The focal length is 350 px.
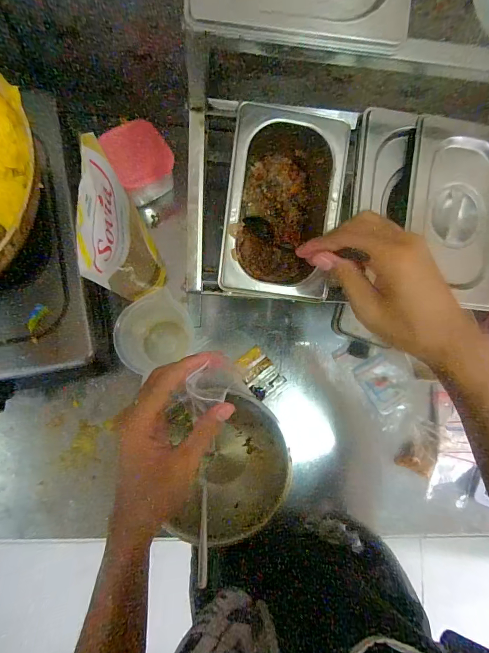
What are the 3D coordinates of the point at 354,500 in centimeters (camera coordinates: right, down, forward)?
(17.0, 26.9, 54.2)

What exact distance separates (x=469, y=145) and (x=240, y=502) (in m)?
0.50

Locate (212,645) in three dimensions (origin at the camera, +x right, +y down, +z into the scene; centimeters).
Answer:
(-2.8, 27.8, 30.6)

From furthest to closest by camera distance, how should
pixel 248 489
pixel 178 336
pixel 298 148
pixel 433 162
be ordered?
pixel 178 336
pixel 248 489
pixel 298 148
pixel 433 162

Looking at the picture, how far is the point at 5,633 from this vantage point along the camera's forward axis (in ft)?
4.00

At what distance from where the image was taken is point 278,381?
0.56 meters

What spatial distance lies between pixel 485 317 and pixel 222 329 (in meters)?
0.47

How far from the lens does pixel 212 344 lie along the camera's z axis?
563mm

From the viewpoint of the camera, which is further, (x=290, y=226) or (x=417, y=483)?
(x=417, y=483)

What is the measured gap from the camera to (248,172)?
41.1cm

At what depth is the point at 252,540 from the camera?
456mm

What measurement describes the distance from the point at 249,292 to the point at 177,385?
0.12 metres

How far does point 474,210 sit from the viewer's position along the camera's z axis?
0.36 metres

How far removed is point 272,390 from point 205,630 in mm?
307

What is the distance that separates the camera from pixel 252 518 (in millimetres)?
472

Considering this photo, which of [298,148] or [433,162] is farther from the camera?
[298,148]

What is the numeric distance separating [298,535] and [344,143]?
48.3 cm

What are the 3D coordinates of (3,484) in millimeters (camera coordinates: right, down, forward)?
(-346, 227, 502)

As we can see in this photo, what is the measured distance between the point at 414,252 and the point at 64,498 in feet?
1.82

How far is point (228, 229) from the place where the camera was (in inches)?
13.39

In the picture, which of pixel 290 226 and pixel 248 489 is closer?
pixel 290 226

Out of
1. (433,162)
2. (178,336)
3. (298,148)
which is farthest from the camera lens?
(178,336)

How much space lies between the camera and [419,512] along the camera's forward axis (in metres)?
0.54
